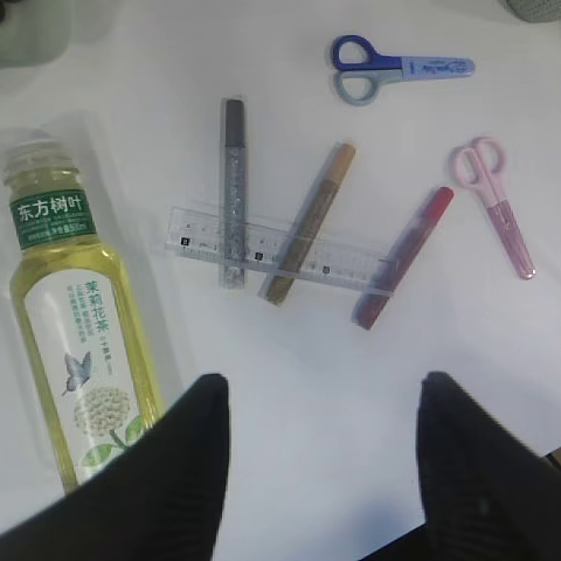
left or right the silver glitter glue pen near column 235, row 181: left
end effector tip to the bottle near column 87, row 347 distance (millimetres): 229
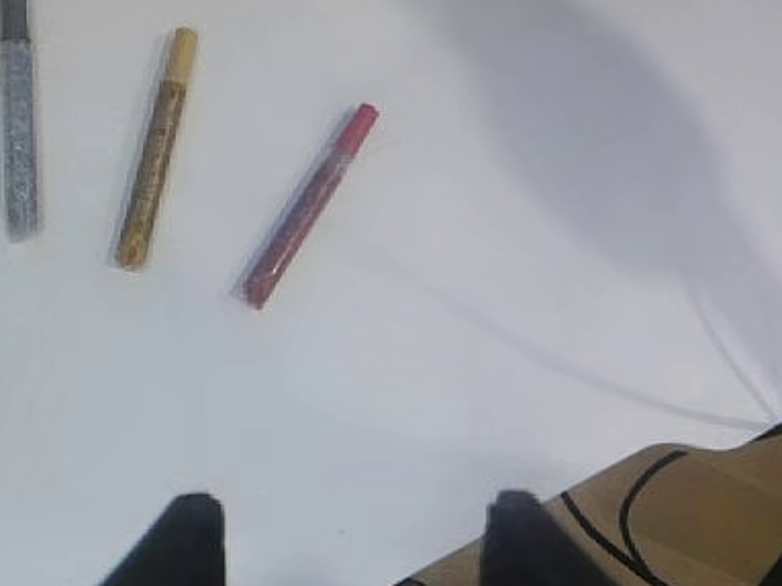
left or right the red glitter glue tube near column 288, row 237: left
end effector tip to the silver glitter glue pen near column 13, row 50 distance (millimetres): 420
